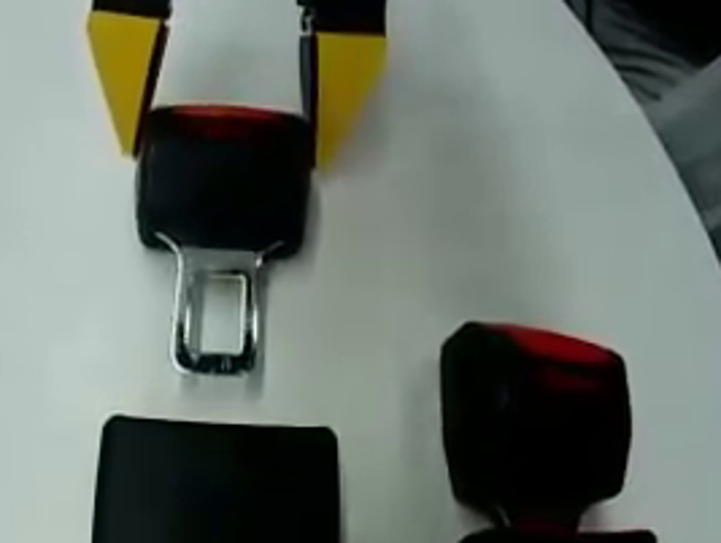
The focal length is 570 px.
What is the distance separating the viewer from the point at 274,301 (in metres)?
0.166

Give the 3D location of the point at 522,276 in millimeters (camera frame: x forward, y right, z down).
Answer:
(199, 58, -1)

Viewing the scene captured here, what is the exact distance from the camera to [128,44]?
155mm

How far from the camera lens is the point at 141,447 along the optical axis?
3.96 inches

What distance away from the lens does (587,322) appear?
0.197 m

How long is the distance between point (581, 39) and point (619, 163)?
130 millimetres

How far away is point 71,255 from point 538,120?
0.212 m

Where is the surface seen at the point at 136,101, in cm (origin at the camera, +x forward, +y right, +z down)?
(16.6, -6.5, -5.6)

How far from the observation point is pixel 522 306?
7.52 inches

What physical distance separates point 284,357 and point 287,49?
15.1 centimetres

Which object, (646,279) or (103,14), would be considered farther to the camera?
(646,279)

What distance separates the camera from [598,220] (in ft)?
0.761

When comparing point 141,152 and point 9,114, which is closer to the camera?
point 141,152

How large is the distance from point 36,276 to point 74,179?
41 mm

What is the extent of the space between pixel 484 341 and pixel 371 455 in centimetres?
4.2

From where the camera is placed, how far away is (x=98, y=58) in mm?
155

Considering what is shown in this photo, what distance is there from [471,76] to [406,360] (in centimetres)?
16.2

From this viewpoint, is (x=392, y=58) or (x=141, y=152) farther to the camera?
(x=392, y=58)

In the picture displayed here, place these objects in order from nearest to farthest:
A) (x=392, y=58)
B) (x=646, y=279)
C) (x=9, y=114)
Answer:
(x=9, y=114) → (x=646, y=279) → (x=392, y=58)

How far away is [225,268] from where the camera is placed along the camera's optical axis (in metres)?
0.163

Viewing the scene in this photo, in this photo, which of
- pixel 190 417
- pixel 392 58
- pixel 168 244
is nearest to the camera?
pixel 190 417

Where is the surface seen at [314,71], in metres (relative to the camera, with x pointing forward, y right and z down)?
(0.173, -0.011, -0.063)

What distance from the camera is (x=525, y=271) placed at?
201mm
